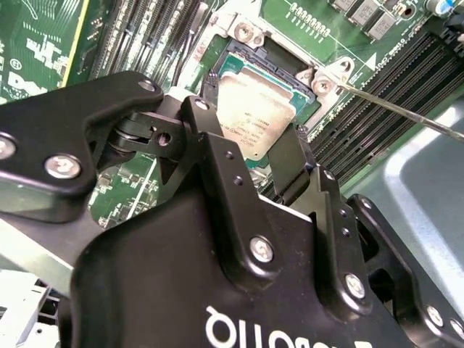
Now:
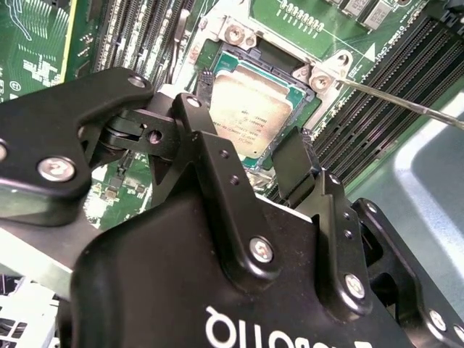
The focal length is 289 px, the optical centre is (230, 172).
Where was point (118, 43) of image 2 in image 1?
[127, 30]
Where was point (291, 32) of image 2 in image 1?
[298, 35]
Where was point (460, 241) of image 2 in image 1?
[442, 247]
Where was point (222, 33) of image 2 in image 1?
[232, 30]
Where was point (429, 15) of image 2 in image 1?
[429, 31]
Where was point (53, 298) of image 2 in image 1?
[36, 283]
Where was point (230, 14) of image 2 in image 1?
[241, 12]
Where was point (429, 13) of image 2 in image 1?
[429, 29]
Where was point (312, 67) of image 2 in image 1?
[315, 70]
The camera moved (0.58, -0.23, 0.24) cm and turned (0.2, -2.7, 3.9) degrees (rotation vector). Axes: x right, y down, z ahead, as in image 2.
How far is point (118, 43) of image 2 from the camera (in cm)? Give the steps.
Match in image 1: (127, 30)
Lens distortion: small
Without the rotation = (127, 30) rotated by (-0.2, 2.7, -3.9) degrees = (133, 40)
Parallax in x = 133 - 118 = 15 px
Pixels from centre = 133 - 230 = -97 px
Depth = (focal length · move right - pixels from centre · move ahead) / parallax = (289 · 0.58 - (-97) · 0.24) / 15 = (167.62 - (-23.28)) / 15 = 190.9 / 15 = 12.7 cm
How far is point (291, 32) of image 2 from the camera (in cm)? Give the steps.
Match in image 1: (298, 35)
Lens distortion: small
Without the rotation = (298, 35) rotated by (-0.2, 2.7, -3.9) degrees = (303, 30)
Parallax in x = 303 - 291 = 12 px
Pixels from centre = 303 - 230 = 73 px
Depth = (focal length · move right - pixels from centre · move ahead) / parallax = (289 · 0.58 - 73 · 0.24) / 12 = (167.62 - 17.52) / 12 = 150.1 / 12 = 12.5 cm
